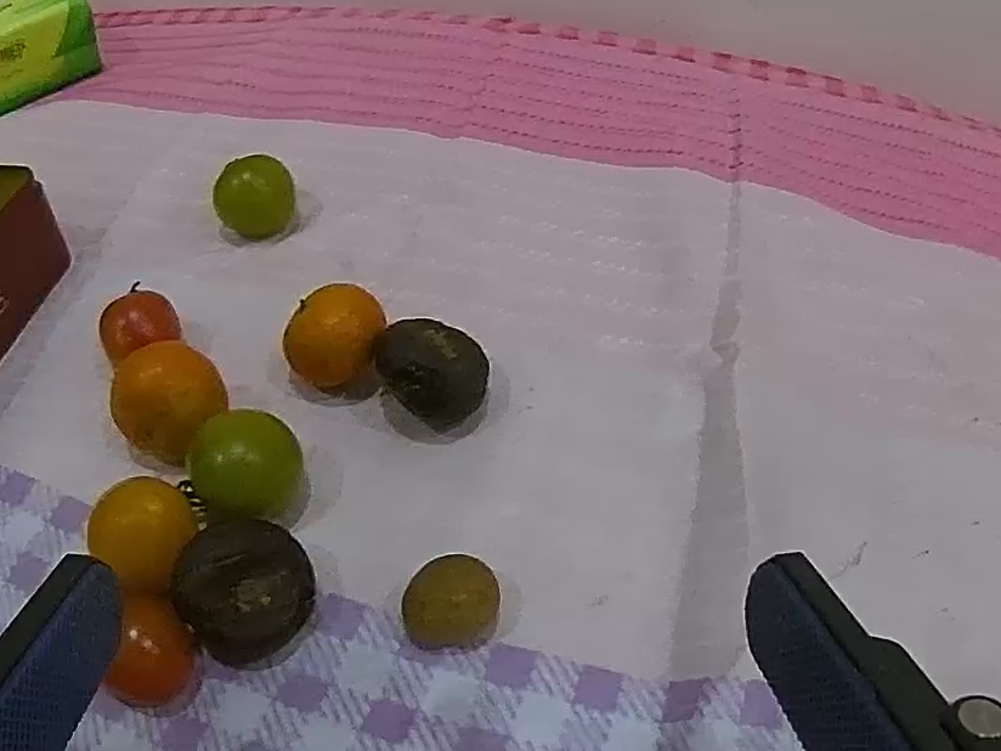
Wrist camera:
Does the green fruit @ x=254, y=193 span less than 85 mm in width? Yep.
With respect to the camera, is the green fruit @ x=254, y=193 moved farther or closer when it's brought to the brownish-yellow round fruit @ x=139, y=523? Closer.
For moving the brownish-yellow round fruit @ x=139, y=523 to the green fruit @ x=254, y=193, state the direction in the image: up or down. Up.
